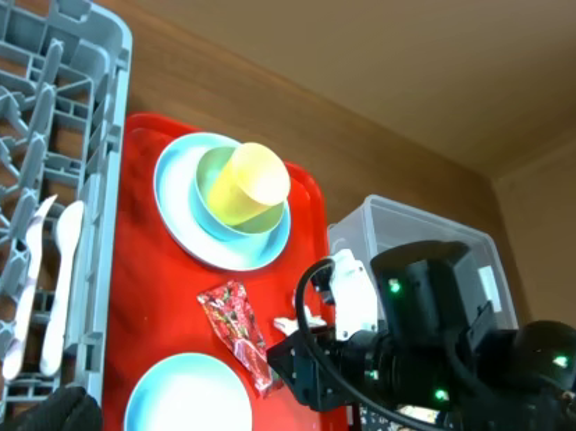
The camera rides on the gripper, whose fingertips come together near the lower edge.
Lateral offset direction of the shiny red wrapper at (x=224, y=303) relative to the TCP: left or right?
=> left
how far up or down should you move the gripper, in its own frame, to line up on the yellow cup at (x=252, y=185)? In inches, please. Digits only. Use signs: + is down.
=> 3.1
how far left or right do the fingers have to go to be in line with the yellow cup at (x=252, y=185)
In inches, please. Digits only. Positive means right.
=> -2.7
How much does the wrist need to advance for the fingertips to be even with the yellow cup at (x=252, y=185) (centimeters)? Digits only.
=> 39.5
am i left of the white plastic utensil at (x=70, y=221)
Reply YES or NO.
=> NO
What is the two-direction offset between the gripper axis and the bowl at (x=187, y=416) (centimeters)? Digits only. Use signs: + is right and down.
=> (-12.4, 25.9)
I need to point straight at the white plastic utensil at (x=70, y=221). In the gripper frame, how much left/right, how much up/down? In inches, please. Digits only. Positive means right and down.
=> (-8.6, 3.2)
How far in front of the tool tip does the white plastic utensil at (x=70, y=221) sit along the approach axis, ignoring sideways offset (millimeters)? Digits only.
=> 299
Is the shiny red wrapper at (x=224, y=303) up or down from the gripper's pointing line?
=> down
